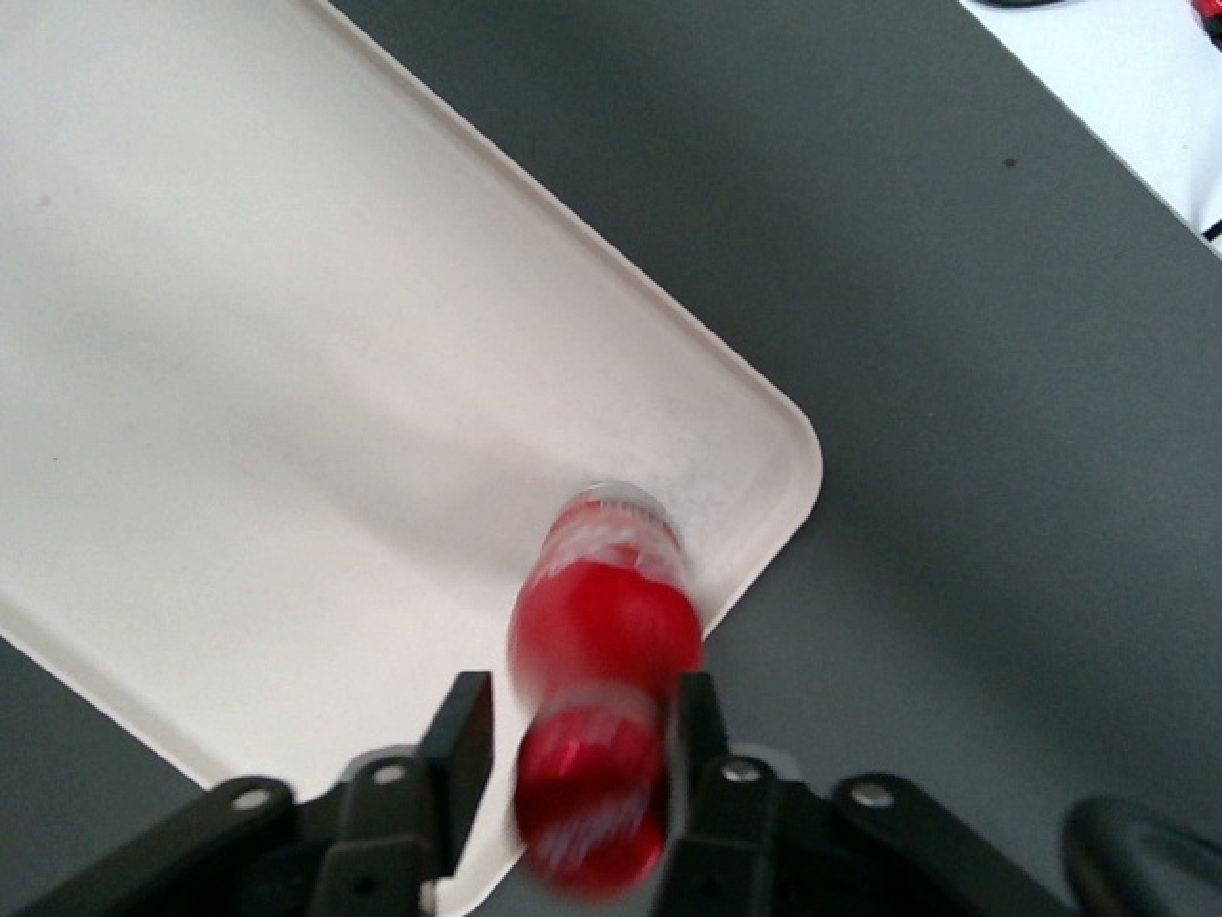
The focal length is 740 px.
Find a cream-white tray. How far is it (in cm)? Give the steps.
Position in the image: (287, 383)
Edge pixels: (54, 673), (497, 149)
Size in pixels = √((497 - 54)² + (673 - 149)²) = 686 px
Actual size ≈ 27.2 cm
Depth = focal length · actual size / size in pixels = 740 · 27.2 / 686 = 29.3 cm
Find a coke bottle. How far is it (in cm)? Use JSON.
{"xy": [602, 612], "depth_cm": 17.4}
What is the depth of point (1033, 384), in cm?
31.3
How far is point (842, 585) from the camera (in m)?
0.311
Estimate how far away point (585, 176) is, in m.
0.295
